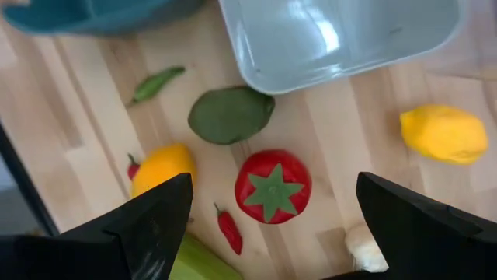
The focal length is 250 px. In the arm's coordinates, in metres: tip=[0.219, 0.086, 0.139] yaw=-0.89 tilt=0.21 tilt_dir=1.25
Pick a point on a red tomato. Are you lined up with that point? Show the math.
Red tomato: pixel (272, 187)
Spot straight below the gripper: (279, 133)
Gap right in the picture ≈ -0.004 m
Gap up in the picture ≈ -0.034 m
Picture right, in the arm's axes = (cos(yaw), sin(yaw)) = (cos(-0.89), sin(-0.89)) = (0.629, -0.777)
Picture up, in the arm's axes = (-sin(yaw), cos(yaw)) = (0.777, 0.629)
Move = gap right × picture right + gap up × picture up = -0.004 × (0.629, -0.777) + (-0.034) × (0.777, 0.629) = (-0.029, -0.018) m
Goal = tip + move = (0.219, 0.086) + (-0.029, -0.018) = (0.190, 0.068) m
Length of the move = √((-0.029)² + (-0.018)²) = 0.034 m
Lined up (within 0.02 m)? 0.034 ≥ 0.02, so no
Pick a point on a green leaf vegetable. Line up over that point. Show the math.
Green leaf vegetable: pixel (231, 115)
Spot straight below the gripper: (279, 133)
Gap right in the picture ≈ -0.038 m
Gap up in the picture ≈ 0.021 m
Picture right, in the arm's axes = (cos(yaw), sin(yaw)) = (cos(-0.89), sin(-0.89)) = (0.629, -0.777)
Picture up, in the arm's axes = (-sin(yaw), cos(yaw)) = (0.777, 0.629)
Move = gap right × picture right + gap up × picture up = -0.038 × (0.629, -0.777) + 0.021 × (0.777, 0.629) = (-0.008, 0.043) m
Goal = tip + move = (0.219, 0.086) + (-0.008, 0.043) = (0.211, 0.129) m
Length of the move = √((-0.008)² + 0.043²) = 0.044 m
Lined up before moving (within 0.02 m)? 0.044 ≥ 0.02, so no
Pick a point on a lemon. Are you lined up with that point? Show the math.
Lemon: pixel (443, 134)
Spot straight below the gripper: (279, 133)
Gap right in the picture ≈ 0.132 m
Gap up in the picture ≈ 0.007 m
Picture right, in the arm's axes = (cos(yaw), sin(yaw)) = (cos(-0.89), sin(-0.89)) = (0.629, -0.777)
Picture up, in the arm's axes = (-sin(yaw), cos(yaw)) = (0.777, 0.629)
Move = gap right × picture right + gap up × picture up = 0.132 × (0.629, -0.777) + 0.007 × (0.777, 0.629) = (0.088, -0.098) m
Goal = tip + move = (0.219, 0.086) + (0.088, -0.098) = (0.307, -0.012) m
Length of the move = √(0.088² + (-0.098)²) = 0.132 m
Lined up (within 0.02 m)? 0.132 ≥ 0.02, so no
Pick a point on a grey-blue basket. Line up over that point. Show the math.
Grey-blue basket: pixel (334, 39)
Spot straight below the gripper: (279, 133)
Gap right in the picture ≈ 0.047 m
Gap up in the picture ≈ 0.087 m
Picture right, in the arm's axes = (cos(yaw), sin(yaw)) = (cos(-0.89), sin(-0.89)) = (0.629, -0.777)
Picture up, in the arm's axes = (-sin(yaw), cos(yaw)) = (0.777, 0.629)
Move = gap right × picture right + gap up × picture up = 0.047 × (0.629, -0.777) + 0.087 × (0.777, 0.629) = (0.097, 0.018) m
Goal = tip + move = (0.219, 0.086) + (0.097, 0.018) = (0.316, 0.104) m
Length of the move = √(0.097² + 0.018²) = 0.099 m
Lined up before moving (within 0.02 m)? 0.099 ≥ 0.02, so no
